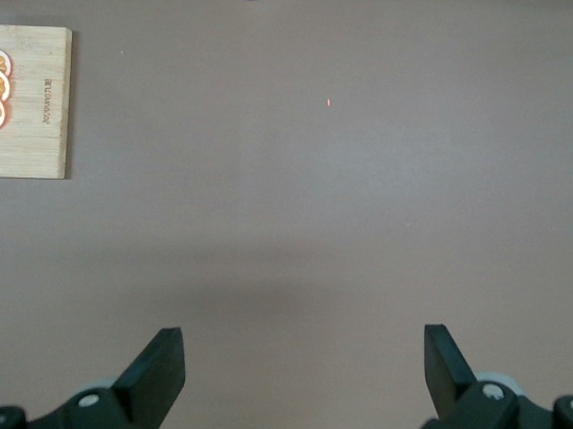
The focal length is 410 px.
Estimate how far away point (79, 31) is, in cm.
64.8
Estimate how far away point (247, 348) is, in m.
0.64
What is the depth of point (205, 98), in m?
0.65
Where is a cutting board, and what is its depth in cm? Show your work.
Position in the image: (29, 55)
Endpoints: (31, 26), (31, 176)
Span in the image = 176 - 26 = 150 px
Physical span ≈ 23.3 cm
Distance from the camera = focal length · physical span / span in the image = 410 · 23.3 / 150 = 63.7 cm
